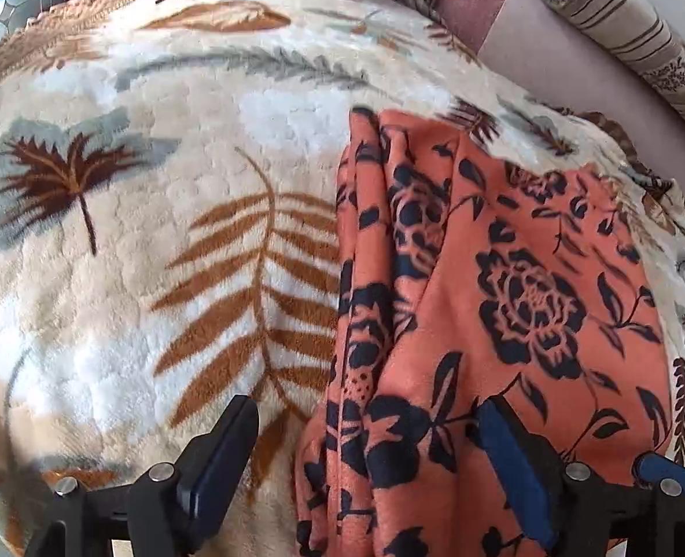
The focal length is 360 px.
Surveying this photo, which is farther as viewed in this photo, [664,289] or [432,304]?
[664,289]

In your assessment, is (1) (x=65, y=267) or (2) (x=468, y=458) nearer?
(2) (x=468, y=458)

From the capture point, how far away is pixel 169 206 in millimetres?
160

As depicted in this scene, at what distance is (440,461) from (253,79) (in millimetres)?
282

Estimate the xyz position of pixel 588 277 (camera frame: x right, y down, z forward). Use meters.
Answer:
(0.149, -0.003, 0.179)

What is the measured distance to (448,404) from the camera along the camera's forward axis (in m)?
0.107

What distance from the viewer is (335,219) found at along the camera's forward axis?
0.638 ft

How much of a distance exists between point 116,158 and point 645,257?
55.5 cm

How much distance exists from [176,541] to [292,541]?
7.4 cm

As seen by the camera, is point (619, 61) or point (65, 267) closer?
point (65, 267)

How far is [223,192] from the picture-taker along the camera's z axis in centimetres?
17.5

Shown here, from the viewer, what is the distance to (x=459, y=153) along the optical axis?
193mm

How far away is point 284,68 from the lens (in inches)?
10.51

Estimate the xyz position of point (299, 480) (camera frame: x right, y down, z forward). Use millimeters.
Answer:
(-16, 71, 111)

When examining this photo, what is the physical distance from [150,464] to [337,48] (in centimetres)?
36.9

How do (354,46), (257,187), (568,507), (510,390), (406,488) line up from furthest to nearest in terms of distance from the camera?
1. (354,46)
2. (257,187)
3. (510,390)
4. (406,488)
5. (568,507)

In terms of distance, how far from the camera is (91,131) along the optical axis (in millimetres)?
171

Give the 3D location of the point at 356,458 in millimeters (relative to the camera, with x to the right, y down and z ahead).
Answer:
(4, 53, 95)

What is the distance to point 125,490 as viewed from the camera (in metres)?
0.062

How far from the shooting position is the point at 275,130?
0.218 metres

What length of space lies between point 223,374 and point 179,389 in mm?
18

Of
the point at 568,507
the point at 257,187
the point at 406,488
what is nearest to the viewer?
the point at 568,507

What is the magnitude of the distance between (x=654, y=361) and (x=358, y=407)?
0.189m
